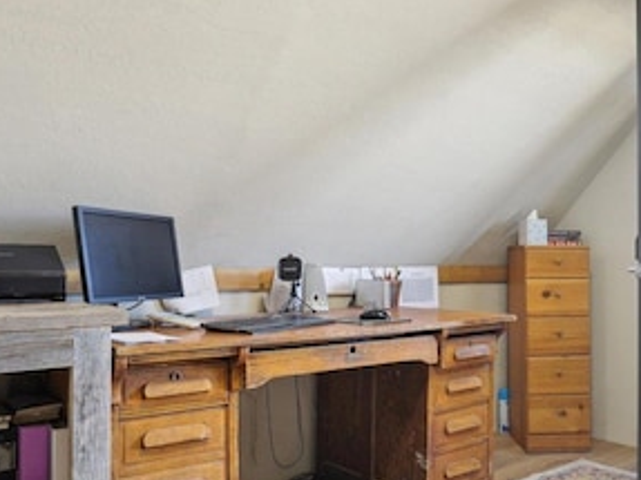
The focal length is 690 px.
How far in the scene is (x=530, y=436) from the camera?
10.6ft

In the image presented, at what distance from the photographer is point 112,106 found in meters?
2.06

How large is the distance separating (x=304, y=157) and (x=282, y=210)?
26 centimetres

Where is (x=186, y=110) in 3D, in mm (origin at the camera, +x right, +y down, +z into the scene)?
(-396, -393, 2169)

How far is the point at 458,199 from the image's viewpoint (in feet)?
10.1

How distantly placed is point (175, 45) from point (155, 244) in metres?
0.64

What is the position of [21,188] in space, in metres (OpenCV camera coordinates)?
(-0.87, -0.15, 2.15)

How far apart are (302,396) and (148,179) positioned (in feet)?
3.91

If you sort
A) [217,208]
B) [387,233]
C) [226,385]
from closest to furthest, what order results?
1. [226,385]
2. [217,208]
3. [387,233]

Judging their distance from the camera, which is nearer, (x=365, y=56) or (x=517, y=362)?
(x=365, y=56)

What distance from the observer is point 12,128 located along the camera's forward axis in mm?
2000

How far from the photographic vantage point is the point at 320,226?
2.81 metres

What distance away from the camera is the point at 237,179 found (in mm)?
2459

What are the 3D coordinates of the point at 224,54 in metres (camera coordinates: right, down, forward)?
(-0.27, -0.54, 2.09)

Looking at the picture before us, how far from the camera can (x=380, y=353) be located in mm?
2244

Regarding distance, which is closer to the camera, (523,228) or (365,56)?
(365,56)

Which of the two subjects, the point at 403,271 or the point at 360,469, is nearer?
the point at 360,469

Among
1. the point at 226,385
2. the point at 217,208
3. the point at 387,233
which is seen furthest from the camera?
the point at 387,233

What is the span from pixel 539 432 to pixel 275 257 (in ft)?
5.18

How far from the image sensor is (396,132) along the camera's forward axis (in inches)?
103

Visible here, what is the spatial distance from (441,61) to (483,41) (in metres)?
0.18

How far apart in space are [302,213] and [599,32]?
4.67 ft

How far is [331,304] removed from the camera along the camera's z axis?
299 cm
